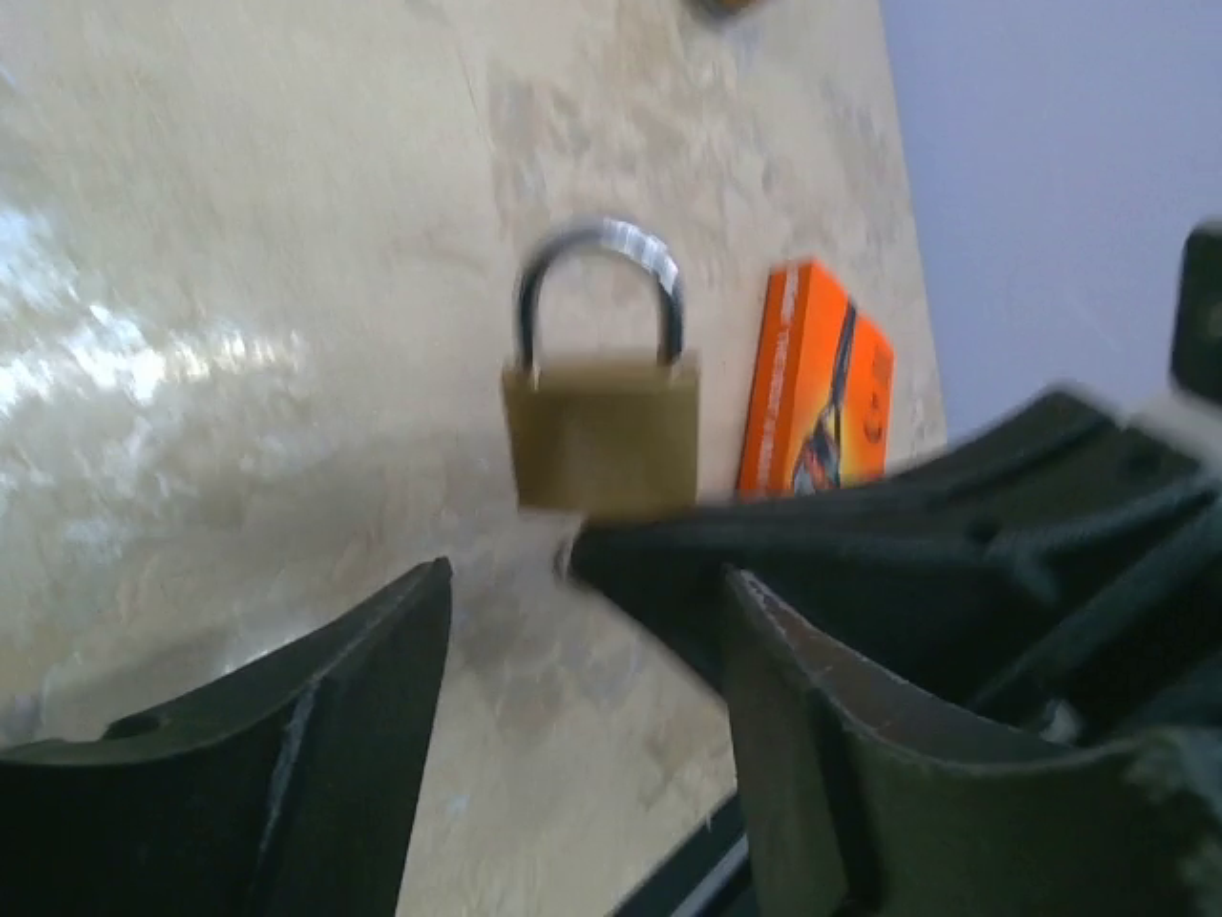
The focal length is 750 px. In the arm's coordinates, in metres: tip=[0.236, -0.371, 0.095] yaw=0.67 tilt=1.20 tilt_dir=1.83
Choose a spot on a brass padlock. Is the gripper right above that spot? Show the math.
Brass padlock: at (604, 428)
Going straight down, the gripper lands at: (368, 591)
Gap right in the picture ≈ -0.007 m (measured parallel to the ground, though from here the point appears right of the landing spot)
Gap up in the picture ≈ 0.028 m
Picture right, in the arm's axes = (cos(yaw), sin(yaw)) = (cos(0.67), sin(0.67)) = (0.784, 0.621)
Picture up, in the arm's axes = (-sin(yaw), cos(yaw)) = (-0.621, 0.784)
Move = gap right × picture right + gap up × picture up = -0.007 × (0.784, 0.621) + 0.028 × (-0.621, 0.784) = (-0.023, 0.018) m
New position = tip + move = (0.236, -0.371) + (-0.023, 0.018) = (0.213, -0.353) m
Distance to move = √((-0.023)² + 0.018²) = 0.029 m
Lined up (within 0.02 m)? 0.029 ≥ 0.02, so no
